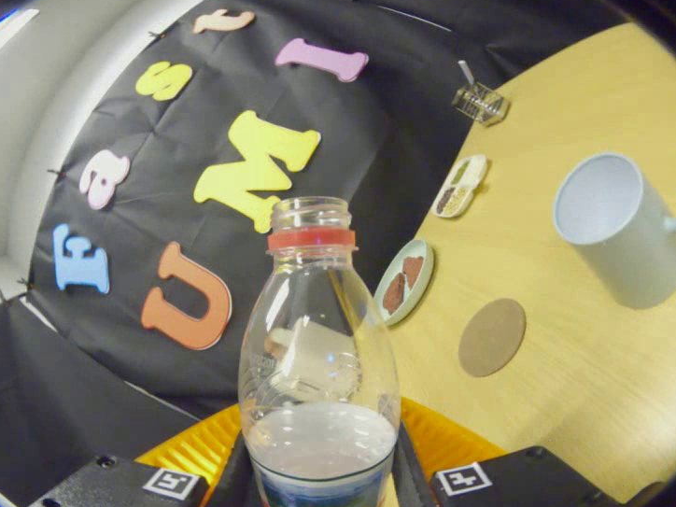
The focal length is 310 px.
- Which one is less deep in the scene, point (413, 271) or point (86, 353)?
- point (413, 271)
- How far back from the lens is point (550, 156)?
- 0.370 meters
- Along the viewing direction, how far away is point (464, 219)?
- 0.539 meters
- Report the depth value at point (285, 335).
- 0.090 meters
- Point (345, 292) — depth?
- 0.098 meters
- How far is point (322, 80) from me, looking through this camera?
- 0.815 meters
